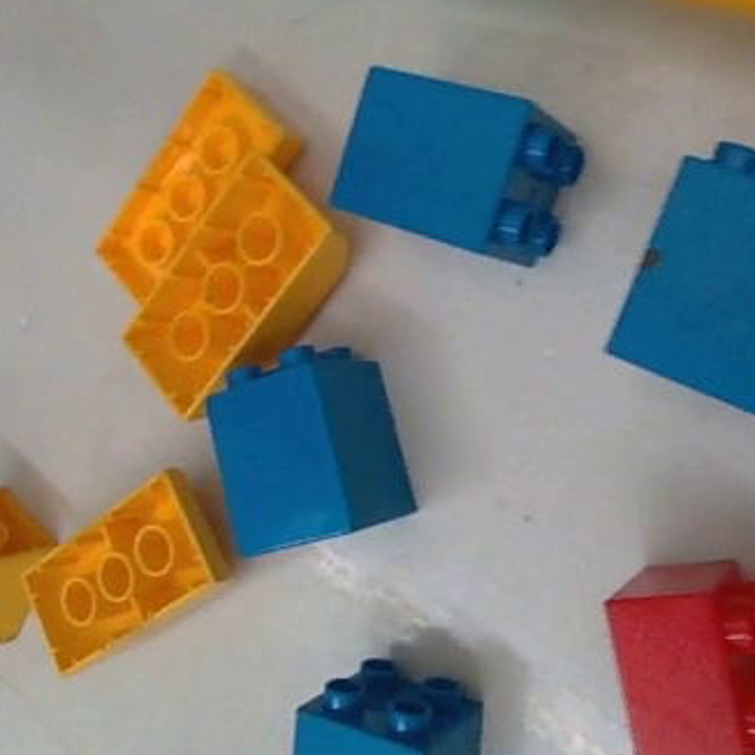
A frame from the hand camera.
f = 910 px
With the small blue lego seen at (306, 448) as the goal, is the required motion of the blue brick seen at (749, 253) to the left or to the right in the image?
left
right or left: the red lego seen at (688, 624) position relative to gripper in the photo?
right
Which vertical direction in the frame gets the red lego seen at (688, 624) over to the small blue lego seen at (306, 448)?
up
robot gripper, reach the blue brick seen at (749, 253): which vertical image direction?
up
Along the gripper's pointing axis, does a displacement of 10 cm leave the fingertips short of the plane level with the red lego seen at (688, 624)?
no
